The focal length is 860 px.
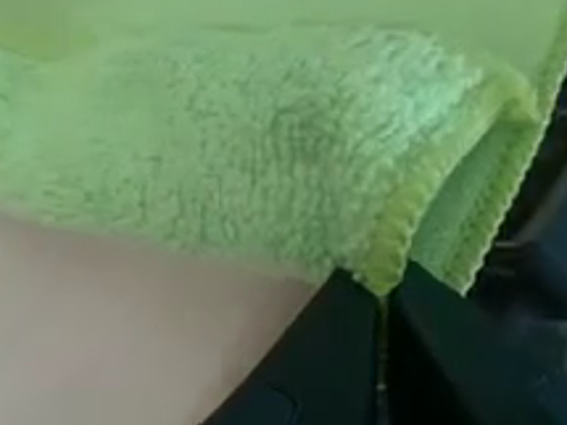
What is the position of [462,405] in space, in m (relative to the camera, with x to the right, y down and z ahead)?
(0.015, 0.015, 0.070)

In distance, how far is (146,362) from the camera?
0.722 feet

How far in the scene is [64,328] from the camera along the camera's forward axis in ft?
0.71

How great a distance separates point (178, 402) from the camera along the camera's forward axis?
22.2 cm

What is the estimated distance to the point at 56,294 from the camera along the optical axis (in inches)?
8.46

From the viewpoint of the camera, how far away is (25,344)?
0.21 m

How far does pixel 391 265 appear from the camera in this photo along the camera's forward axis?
10.3 cm

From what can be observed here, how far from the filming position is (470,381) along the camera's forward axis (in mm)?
73

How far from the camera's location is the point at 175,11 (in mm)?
223

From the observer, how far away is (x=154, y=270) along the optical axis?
0.22 meters
